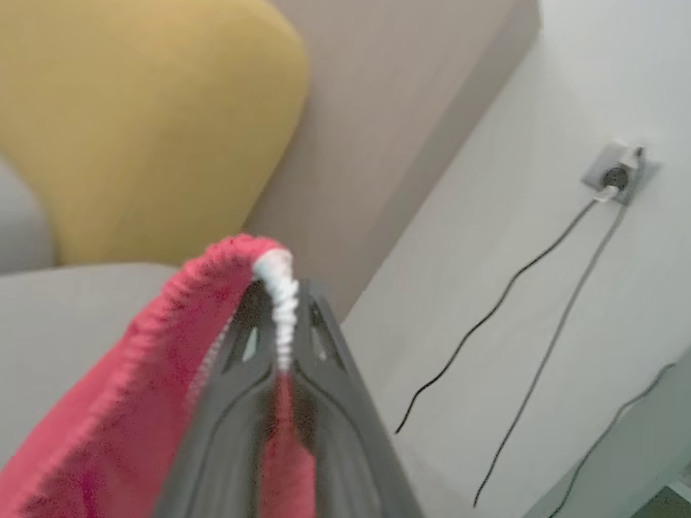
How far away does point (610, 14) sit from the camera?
900 millimetres

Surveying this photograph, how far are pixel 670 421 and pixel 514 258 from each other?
352mm

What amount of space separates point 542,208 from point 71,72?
798 millimetres

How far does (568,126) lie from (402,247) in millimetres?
363

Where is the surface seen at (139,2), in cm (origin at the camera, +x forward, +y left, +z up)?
(53.9, 23.1, 29.1)

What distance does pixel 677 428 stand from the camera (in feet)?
2.45

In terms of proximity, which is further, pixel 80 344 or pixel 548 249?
pixel 548 249

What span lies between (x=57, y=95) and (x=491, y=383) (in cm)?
89.1

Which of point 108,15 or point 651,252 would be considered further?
point 651,252

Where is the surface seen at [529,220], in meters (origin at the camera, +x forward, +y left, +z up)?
(0.972, -0.333, 0.071)

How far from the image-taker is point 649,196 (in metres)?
0.91

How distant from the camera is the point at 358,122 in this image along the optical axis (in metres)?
0.79

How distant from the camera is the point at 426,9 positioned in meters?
0.74

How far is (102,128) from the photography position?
21.54 inches

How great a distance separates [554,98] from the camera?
36.95 inches

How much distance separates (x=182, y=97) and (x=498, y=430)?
2.807ft

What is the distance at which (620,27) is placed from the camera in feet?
2.95

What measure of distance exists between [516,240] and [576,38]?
1.197ft

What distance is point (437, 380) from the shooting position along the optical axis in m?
1.05

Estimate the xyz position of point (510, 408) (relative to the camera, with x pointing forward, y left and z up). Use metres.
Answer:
(1.017, -0.314, -0.287)

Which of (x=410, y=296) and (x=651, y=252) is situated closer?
(x=651, y=252)

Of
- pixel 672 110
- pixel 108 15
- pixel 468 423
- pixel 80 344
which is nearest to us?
pixel 80 344

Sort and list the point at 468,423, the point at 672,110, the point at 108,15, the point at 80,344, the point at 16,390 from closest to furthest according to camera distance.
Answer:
the point at 16,390 < the point at 80,344 < the point at 108,15 < the point at 672,110 < the point at 468,423
